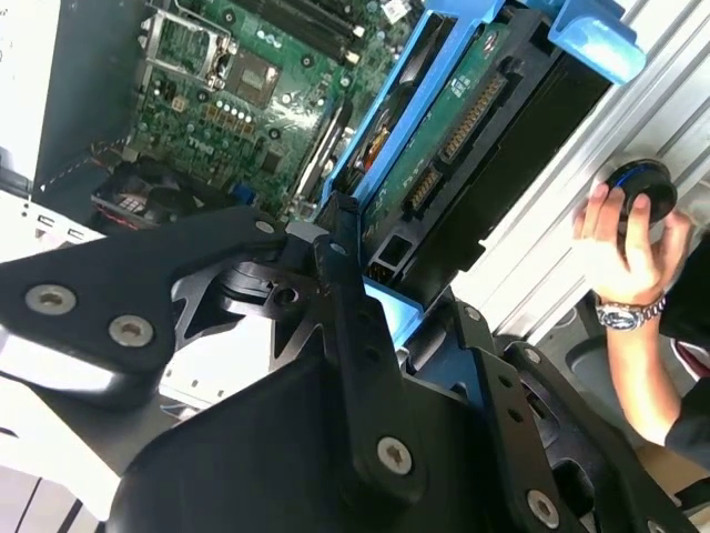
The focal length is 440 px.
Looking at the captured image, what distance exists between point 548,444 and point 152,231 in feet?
0.328

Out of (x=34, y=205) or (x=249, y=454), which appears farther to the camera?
(x=34, y=205)

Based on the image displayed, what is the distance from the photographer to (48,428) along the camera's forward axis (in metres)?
0.061

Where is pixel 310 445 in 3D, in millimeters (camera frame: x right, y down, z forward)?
(-7, 28, 67)

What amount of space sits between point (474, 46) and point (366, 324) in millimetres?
87

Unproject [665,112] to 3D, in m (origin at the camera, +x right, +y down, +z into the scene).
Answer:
(0.304, -0.148, 0.424)

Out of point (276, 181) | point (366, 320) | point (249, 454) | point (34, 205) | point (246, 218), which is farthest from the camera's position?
point (276, 181)

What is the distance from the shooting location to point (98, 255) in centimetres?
7.6

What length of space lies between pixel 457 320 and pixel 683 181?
47.7 cm

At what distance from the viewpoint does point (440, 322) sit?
12.6 centimetres

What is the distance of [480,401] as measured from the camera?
0.088 meters

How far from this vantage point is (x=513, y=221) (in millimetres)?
493

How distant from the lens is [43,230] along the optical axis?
320mm

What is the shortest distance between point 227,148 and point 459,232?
36.9 cm

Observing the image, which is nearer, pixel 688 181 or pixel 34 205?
pixel 34 205

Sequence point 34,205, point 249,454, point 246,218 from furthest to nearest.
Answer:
point 34,205
point 246,218
point 249,454

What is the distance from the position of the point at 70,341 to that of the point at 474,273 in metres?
0.507

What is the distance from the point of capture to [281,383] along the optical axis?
0.246 ft

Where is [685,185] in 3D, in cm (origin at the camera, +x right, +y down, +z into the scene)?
(35.1, -8.3, 46.0)

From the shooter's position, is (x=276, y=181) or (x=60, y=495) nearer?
(x=276, y=181)

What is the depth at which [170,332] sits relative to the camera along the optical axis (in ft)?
0.230

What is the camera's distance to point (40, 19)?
0.259 meters
